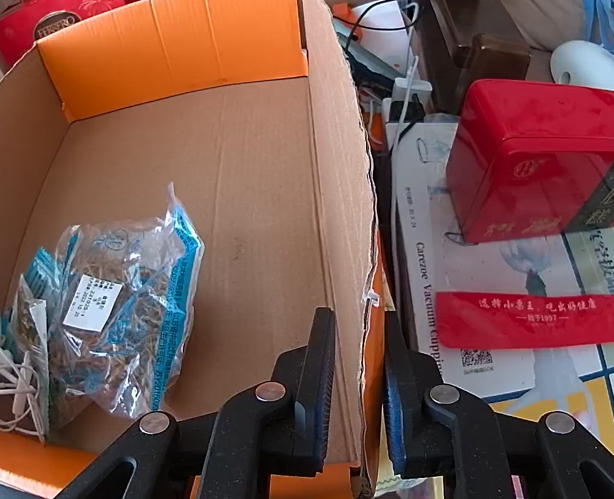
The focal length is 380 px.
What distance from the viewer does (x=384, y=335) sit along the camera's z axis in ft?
0.323

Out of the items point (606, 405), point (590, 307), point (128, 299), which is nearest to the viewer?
point (128, 299)

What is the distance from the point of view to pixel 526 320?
0.829 ft

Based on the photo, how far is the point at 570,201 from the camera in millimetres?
249

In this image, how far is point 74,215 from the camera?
0.241 meters

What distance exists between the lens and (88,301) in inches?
6.67

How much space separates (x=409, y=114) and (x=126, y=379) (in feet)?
1.333

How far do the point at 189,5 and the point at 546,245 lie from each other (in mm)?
360

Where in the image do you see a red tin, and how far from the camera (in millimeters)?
(554, 164), 212 millimeters

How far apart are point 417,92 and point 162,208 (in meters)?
0.376

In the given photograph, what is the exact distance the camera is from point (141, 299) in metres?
0.163

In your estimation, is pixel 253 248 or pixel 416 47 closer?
pixel 253 248

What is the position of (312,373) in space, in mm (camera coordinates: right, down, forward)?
(1, 29, 86)

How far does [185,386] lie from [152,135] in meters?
0.194

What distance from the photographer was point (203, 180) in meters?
0.243

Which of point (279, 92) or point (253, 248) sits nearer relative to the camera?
point (253, 248)

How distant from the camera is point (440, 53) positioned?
1.446 ft

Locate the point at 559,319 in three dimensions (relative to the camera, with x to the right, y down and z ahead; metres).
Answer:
(0.198, 0.059, 0.250)
